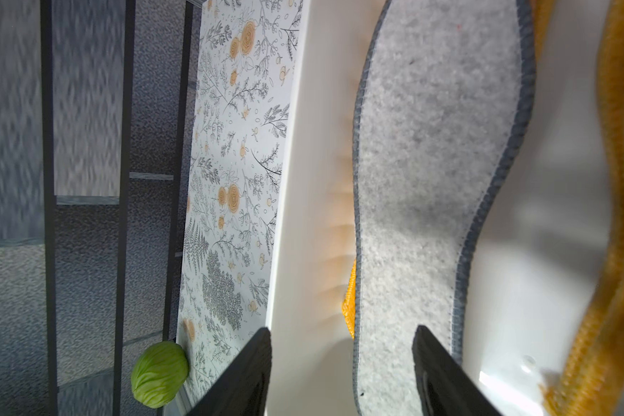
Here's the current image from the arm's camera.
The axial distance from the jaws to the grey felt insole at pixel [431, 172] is 4.7 cm.
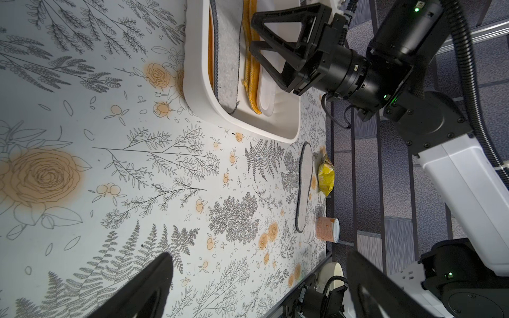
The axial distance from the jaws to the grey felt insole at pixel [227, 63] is 28.3 cm.
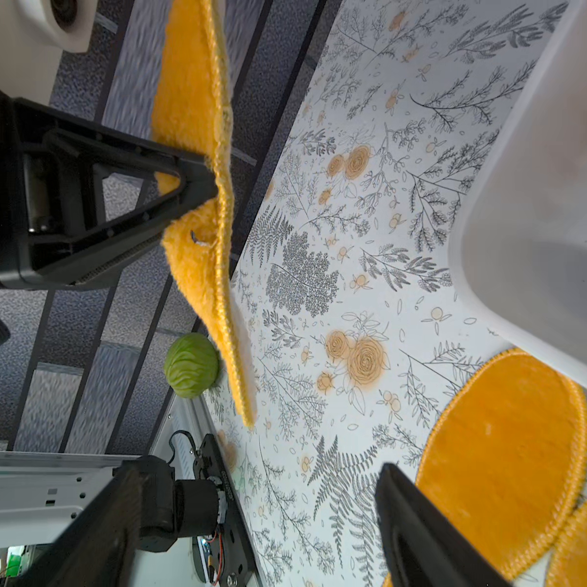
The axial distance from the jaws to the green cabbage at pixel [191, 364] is 35.5 cm.
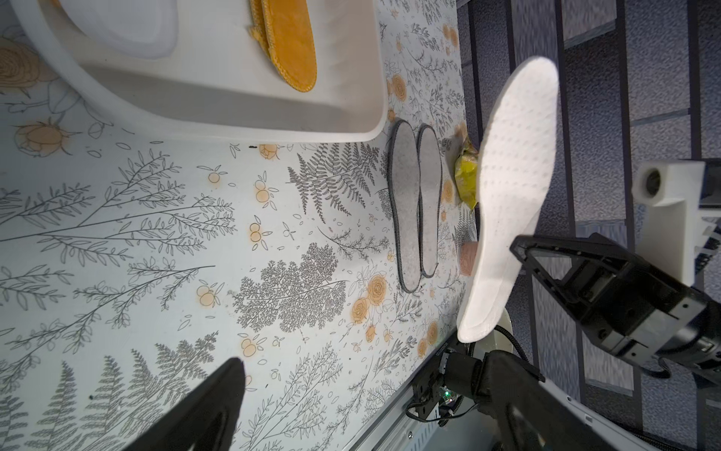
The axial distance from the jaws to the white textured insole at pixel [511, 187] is 11.7 cm.
